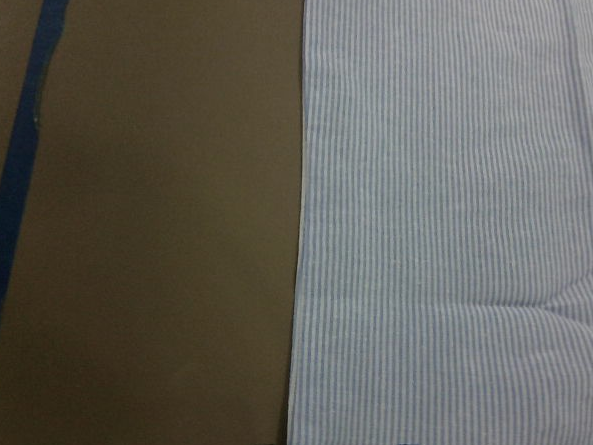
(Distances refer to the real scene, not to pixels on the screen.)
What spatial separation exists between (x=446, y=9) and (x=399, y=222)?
107 mm

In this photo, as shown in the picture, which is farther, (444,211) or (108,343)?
(444,211)

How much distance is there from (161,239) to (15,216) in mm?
51

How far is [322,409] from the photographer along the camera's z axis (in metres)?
0.165

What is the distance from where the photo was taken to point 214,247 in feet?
0.574

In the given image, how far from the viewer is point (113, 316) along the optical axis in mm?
164

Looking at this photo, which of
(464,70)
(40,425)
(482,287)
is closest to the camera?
(40,425)

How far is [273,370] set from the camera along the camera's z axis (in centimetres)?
16.7

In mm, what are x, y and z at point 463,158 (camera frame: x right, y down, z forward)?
(71, -27, 197)

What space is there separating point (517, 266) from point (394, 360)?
6.5cm

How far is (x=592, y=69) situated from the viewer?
217mm

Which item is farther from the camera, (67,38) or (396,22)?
(396,22)

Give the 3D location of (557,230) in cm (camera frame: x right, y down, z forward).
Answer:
(11.0, 0.3, 19.4)

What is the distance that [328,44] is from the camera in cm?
20.3

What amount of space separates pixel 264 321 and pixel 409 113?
0.106 m

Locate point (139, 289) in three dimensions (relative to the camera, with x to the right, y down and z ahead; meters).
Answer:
(-0.056, 0.024, 0.168)

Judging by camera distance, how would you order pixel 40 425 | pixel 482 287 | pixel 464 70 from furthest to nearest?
pixel 464 70 → pixel 482 287 → pixel 40 425

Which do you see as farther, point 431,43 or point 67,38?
point 431,43

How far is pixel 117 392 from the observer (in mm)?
158

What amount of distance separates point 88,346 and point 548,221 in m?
0.186

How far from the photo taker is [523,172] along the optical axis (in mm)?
197

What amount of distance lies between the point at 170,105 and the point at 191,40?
0.102 ft

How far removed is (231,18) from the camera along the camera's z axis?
20.0 cm
